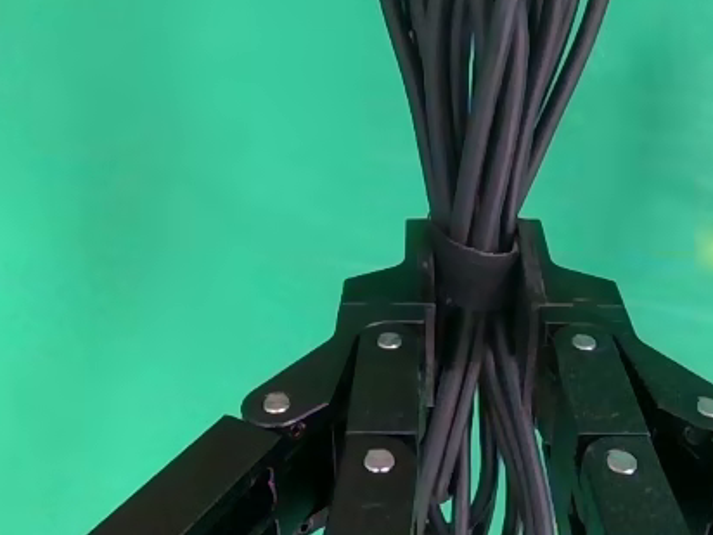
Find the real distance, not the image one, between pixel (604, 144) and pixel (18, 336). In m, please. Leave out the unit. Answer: 0.283
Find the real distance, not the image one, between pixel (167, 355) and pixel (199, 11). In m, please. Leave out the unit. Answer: 0.150
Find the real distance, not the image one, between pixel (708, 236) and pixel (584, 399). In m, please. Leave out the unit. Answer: 0.173
